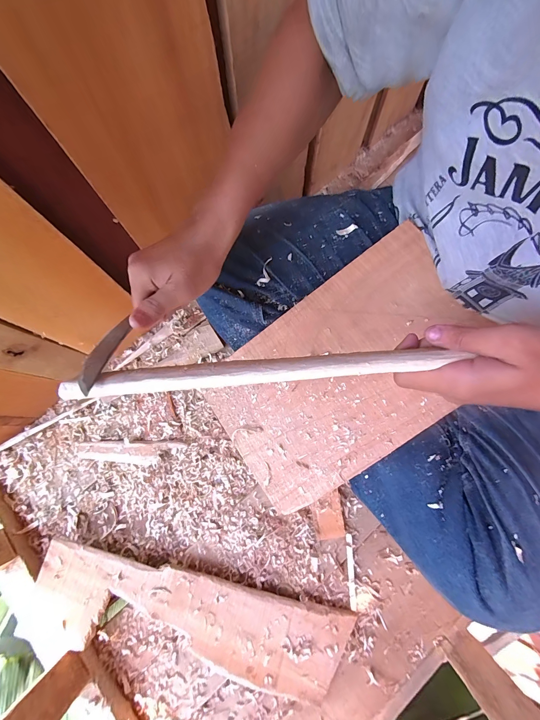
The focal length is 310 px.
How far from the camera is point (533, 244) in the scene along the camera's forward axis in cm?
22.5

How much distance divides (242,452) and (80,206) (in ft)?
1.074

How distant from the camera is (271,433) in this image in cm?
36.7

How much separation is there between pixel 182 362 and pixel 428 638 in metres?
0.580

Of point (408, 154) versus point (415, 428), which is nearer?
point (415, 428)

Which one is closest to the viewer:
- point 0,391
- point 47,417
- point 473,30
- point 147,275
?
point 473,30

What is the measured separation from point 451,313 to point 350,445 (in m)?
0.184

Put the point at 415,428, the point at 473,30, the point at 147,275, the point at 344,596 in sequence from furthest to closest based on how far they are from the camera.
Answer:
the point at 344,596, the point at 415,428, the point at 147,275, the point at 473,30

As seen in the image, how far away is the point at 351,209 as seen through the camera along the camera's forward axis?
41.3 cm

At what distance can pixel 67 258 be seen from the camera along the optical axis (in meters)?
0.335

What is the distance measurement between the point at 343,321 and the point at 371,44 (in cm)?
23.3

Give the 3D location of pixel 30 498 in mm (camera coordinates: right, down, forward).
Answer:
(-398, 230, 515)

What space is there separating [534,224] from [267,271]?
0.815 feet

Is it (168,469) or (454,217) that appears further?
(168,469)

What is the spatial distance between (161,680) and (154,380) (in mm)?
534

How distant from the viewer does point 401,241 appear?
0.364 m

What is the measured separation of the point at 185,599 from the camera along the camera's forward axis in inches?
17.90

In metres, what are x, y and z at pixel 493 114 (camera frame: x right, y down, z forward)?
(0.146, -0.160, 0.202)

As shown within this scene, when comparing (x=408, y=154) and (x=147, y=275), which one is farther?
(x=408, y=154)

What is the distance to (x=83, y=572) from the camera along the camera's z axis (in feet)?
1.502

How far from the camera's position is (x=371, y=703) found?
0.454 meters

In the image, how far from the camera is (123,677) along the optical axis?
1.508ft

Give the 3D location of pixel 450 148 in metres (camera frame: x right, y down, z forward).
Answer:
(0.142, -0.167, 0.243)
